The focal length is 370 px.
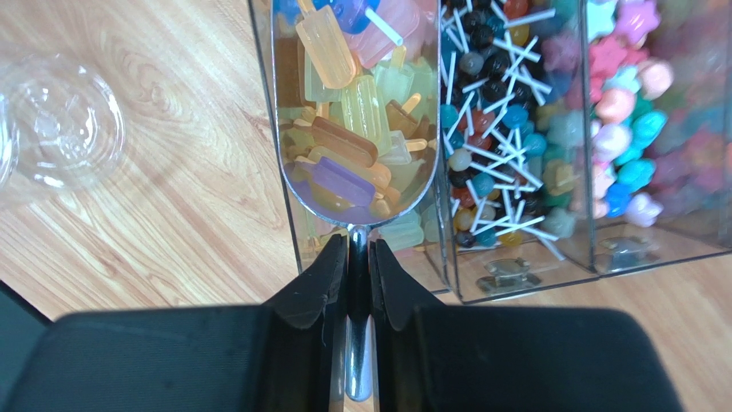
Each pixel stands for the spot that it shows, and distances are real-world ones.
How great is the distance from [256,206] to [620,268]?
230mm

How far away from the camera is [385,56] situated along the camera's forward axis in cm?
12.1

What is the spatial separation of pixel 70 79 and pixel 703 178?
406 mm

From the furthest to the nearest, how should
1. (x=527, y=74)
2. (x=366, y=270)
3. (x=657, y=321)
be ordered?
(x=657, y=321) > (x=527, y=74) > (x=366, y=270)

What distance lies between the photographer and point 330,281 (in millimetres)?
97

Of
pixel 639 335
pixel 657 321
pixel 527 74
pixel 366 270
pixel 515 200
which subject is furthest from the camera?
pixel 657 321

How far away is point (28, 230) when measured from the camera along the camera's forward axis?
0.798 feet

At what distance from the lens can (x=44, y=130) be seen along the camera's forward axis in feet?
0.76

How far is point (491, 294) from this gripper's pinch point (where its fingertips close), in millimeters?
110

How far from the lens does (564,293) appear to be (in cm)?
28.1

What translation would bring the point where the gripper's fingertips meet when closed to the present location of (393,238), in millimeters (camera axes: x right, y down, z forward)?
(22, 5, 94)

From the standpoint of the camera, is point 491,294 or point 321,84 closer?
point 321,84

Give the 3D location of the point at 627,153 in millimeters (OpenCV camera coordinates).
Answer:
(177, -34, 243)

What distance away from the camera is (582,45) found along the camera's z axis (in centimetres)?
18.9

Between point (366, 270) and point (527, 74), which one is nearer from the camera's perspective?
point (366, 270)

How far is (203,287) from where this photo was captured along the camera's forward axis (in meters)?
0.26

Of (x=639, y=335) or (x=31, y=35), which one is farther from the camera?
(x=31, y=35)

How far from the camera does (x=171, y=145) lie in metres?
0.24

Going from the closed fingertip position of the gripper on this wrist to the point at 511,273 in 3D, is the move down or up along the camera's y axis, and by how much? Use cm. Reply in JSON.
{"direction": "down", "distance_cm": 2.5}

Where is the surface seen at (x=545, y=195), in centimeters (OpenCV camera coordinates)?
(12.1, -0.6, 24.1)

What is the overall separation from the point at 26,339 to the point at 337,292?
29.1 centimetres

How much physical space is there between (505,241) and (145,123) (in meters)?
0.25

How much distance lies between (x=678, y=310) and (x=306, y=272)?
1.090 feet

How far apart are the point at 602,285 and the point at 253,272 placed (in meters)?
0.26

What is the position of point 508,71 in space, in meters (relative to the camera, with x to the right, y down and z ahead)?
(0.087, -0.079, 0.217)

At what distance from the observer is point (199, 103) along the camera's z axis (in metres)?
0.23

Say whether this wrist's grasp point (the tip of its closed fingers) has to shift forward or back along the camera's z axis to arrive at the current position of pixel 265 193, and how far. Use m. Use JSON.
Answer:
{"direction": "forward", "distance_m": 0.100}
